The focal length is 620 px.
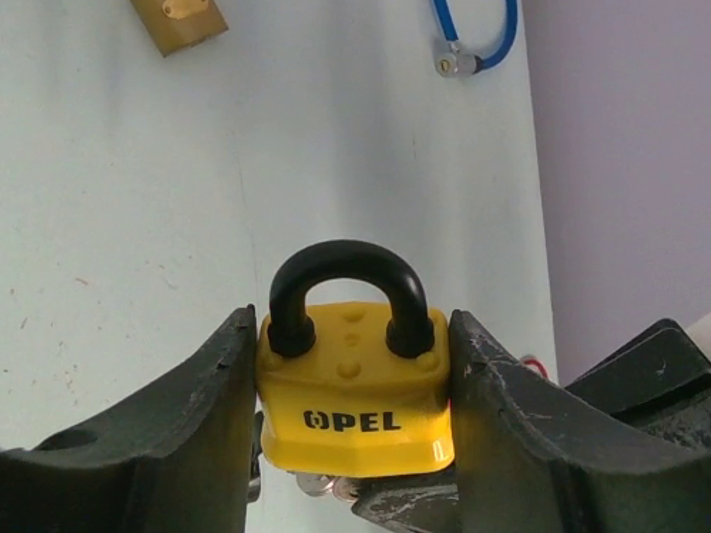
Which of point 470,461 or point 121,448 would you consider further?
point 470,461

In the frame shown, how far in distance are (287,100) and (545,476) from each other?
43.4cm

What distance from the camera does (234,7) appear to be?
0.443 m

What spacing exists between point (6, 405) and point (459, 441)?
26.7 cm

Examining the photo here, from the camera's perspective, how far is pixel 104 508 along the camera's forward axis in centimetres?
5.4

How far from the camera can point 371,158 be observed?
0.530m

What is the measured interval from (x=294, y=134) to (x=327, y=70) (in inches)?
2.92

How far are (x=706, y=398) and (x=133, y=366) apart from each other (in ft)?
0.958

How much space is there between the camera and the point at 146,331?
1.202 feet

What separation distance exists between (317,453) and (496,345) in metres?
0.050

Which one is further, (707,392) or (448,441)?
(707,392)

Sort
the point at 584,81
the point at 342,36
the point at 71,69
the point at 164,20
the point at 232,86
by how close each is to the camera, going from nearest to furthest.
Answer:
the point at 71,69
the point at 164,20
the point at 232,86
the point at 342,36
the point at 584,81

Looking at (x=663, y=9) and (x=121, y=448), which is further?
(x=663, y=9)

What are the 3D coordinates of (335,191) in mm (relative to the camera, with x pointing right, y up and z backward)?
(-16, 60, -494)

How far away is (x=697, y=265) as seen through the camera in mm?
669

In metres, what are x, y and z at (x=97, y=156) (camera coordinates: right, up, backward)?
(-0.150, 0.064, -0.358)

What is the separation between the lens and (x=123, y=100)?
373mm

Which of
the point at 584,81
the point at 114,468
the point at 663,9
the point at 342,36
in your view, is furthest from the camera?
the point at 584,81

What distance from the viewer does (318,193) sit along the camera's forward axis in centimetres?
48.0

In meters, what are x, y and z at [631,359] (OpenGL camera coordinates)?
(0.095, -0.032, -0.208)

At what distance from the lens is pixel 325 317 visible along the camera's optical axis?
5.64 inches

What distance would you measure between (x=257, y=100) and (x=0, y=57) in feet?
0.556

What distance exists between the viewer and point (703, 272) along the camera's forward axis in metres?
0.665
